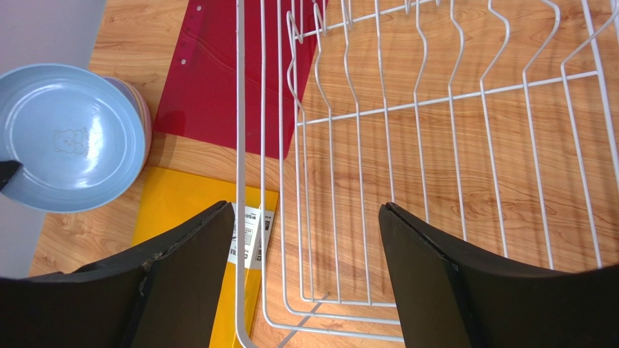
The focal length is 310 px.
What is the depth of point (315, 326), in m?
0.343
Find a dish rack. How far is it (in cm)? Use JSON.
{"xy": [469, 136], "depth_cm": 30.4}
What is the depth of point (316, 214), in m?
0.360
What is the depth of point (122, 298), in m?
0.063
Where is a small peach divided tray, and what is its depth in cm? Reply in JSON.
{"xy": [127, 90], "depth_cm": 44.6}
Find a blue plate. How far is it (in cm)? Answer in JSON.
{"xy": [69, 119], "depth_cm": 42.7}
